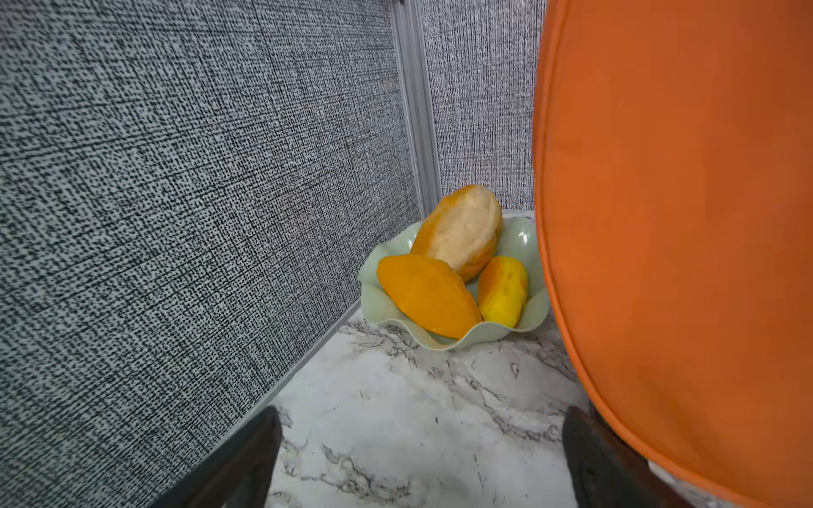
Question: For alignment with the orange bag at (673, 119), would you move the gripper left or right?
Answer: right

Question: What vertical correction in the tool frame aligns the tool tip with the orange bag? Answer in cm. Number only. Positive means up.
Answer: 8.5

